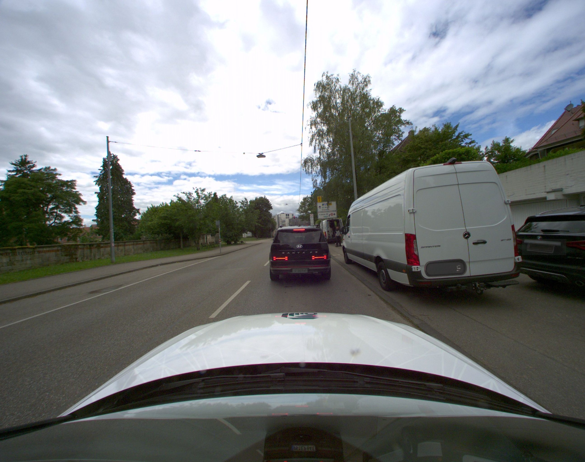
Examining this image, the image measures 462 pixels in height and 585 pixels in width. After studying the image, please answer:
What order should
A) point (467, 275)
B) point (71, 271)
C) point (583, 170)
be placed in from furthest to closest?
1. point (71, 271)
2. point (583, 170)
3. point (467, 275)

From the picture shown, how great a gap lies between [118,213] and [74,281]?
44684mm

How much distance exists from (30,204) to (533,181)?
58.6 metres

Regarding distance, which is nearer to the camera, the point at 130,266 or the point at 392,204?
the point at 392,204

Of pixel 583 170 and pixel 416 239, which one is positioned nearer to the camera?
pixel 416 239

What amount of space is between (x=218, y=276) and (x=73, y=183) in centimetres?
5137

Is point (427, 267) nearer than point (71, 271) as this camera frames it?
Yes

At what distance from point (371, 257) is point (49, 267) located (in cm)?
1791

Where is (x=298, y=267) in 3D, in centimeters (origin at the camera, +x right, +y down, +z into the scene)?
(5, 107, 622)

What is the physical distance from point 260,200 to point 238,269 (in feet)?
172

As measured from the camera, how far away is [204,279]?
7655 millimetres

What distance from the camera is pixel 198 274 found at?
897 centimetres

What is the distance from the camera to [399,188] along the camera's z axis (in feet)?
14.2

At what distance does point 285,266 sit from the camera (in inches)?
241

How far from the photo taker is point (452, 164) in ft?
13.1

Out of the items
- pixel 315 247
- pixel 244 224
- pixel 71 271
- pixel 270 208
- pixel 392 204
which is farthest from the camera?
pixel 270 208

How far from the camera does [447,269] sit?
3.89m

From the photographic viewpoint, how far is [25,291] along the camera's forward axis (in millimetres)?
7485

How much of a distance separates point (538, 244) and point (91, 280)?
14.4 metres

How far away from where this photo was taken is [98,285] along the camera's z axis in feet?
27.3

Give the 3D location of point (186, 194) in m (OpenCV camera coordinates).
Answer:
(-10.75, -3.43, 21.31)

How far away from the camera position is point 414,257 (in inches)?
158

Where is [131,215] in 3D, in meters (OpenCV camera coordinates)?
(-35.39, -2.98, 46.93)
